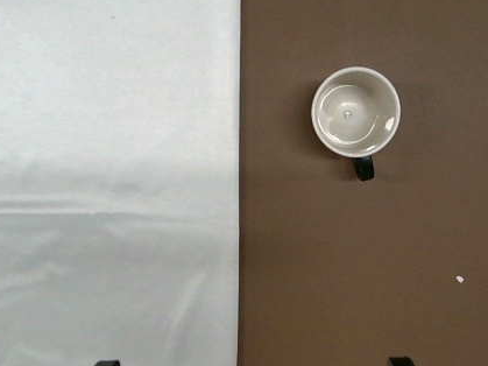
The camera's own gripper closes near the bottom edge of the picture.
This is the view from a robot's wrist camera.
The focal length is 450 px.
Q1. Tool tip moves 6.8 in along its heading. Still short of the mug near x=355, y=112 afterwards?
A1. Yes.

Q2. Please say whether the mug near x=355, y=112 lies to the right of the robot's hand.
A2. Yes.

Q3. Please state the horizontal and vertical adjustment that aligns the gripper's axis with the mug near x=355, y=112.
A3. Right: 4.0 in; up: 4.8 in.

